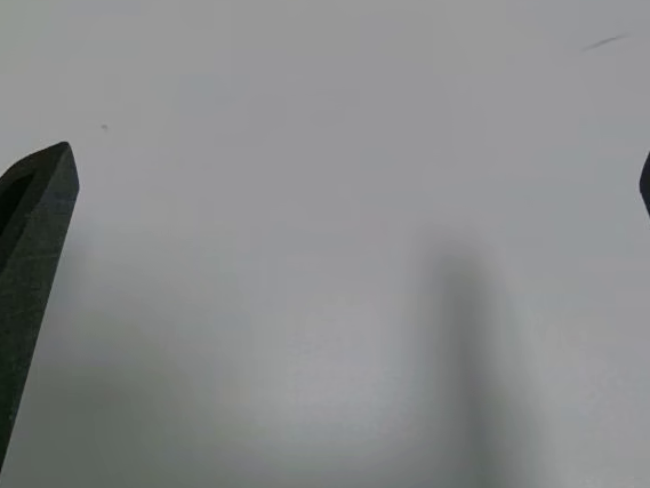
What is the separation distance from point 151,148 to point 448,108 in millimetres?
86

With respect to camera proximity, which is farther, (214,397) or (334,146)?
(334,146)

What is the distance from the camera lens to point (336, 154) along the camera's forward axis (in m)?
0.204

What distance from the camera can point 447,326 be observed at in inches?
7.22

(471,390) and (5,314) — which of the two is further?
(471,390)

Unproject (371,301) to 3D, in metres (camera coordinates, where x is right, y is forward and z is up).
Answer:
(0.011, 0.185, -0.014)

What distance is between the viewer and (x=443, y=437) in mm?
171

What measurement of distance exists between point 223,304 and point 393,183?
0.187 feet

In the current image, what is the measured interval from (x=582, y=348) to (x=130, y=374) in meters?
0.108

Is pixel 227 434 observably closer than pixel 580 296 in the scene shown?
Yes

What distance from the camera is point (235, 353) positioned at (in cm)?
17.5

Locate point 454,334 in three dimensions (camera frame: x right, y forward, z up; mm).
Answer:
(31, 183, -22)

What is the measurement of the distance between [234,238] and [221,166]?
0.022 meters

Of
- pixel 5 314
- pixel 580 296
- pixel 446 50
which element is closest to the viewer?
pixel 5 314

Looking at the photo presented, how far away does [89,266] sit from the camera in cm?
18.1

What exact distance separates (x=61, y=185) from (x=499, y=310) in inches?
4.56

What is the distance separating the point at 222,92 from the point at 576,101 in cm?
10.5

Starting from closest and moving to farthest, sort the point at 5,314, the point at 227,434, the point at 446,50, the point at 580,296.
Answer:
the point at 5,314 → the point at 227,434 → the point at 580,296 → the point at 446,50

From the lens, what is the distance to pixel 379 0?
0.233 m

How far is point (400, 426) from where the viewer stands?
0.171 m

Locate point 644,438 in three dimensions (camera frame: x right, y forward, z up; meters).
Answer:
(0.073, 0.175, -0.044)

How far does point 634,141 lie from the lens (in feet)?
0.708

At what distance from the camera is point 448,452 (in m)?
0.170
